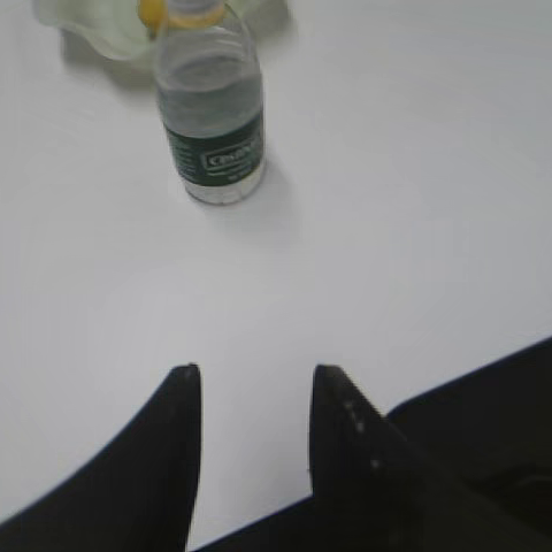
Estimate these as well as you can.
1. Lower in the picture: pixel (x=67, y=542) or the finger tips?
In the picture, pixel (x=67, y=542) appears lower than the finger tips.
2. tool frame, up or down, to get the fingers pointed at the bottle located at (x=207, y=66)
Move up.
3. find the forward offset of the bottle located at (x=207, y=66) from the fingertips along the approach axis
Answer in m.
Still 0.205 m.
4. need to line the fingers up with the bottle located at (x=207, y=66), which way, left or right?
Left, no doubt.
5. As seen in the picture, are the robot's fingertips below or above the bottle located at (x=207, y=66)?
The robot's fingertips appear below the bottle located at (x=207, y=66) in the picture.
